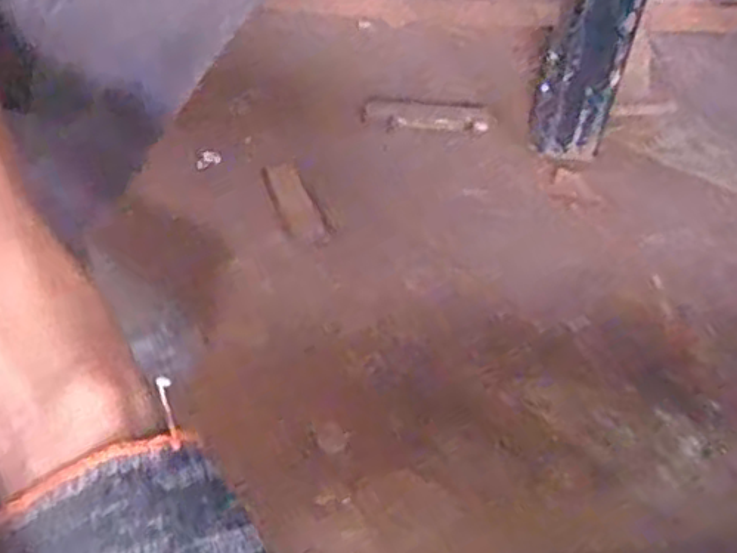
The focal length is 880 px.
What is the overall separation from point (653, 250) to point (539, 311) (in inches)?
4.82

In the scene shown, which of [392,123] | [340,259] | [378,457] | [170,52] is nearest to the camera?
[170,52]

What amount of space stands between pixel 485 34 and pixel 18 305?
2.268ft

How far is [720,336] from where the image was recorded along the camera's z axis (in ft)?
2.171

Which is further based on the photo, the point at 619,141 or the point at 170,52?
the point at 619,141

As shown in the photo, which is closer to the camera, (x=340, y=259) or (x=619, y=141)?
(x=340, y=259)

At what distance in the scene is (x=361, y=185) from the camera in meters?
0.714

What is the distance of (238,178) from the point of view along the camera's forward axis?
2.329 ft

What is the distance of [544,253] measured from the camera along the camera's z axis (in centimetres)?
70.6

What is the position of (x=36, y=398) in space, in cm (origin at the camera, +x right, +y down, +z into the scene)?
(-9.2, 3.4, 24.0)

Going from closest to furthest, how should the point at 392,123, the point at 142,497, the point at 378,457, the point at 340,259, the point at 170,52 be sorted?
the point at 142,497, the point at 170,52, the point at 378,457, the point at 340,259, the point at 392,123

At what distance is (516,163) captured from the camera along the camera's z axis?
0.751 meters

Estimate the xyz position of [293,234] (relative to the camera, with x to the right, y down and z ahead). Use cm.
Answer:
(-5.9, -3.2, 67.1)

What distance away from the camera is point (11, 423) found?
24.5cm

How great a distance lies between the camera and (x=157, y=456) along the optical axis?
0.221 m

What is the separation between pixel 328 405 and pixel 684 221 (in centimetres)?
34.0

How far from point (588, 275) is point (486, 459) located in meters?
0.184

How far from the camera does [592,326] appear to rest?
666 mm

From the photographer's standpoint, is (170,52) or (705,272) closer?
(170,52)

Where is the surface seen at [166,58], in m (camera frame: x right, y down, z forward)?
(-0.094, -0.101, 0.396)

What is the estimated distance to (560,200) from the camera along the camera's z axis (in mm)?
733

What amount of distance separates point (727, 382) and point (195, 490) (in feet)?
1.661
